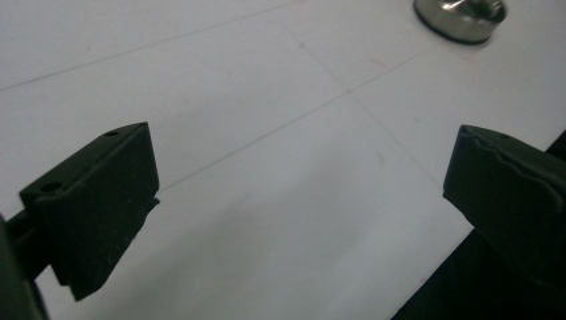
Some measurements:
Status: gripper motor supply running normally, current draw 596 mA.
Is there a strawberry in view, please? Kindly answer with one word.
No
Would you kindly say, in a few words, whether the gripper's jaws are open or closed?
They are open.
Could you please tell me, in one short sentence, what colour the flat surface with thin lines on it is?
The surface is white or light grey.
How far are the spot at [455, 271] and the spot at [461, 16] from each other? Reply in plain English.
That's roughly 19.9 centimeters.
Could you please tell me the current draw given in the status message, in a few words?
596 mA
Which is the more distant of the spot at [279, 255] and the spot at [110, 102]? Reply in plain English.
Looks like the spot at [110, 102].
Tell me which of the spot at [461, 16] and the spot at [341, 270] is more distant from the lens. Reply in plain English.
The spot at [461, 16] is the more distant one.
